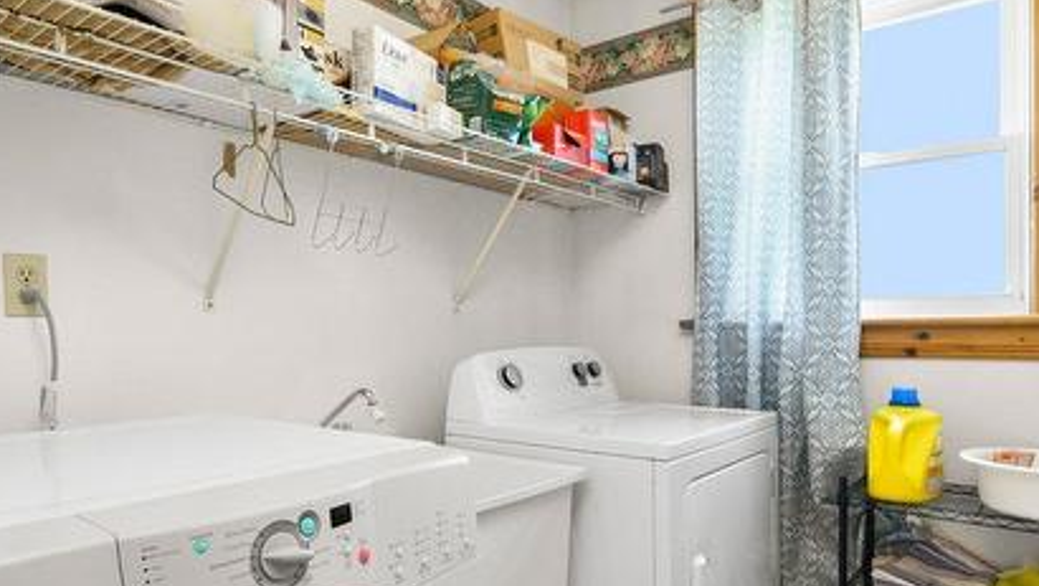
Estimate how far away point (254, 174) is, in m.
1.758
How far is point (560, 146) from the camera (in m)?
2.056
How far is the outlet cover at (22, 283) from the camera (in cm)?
134.7
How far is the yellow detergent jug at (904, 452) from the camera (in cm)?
182.3
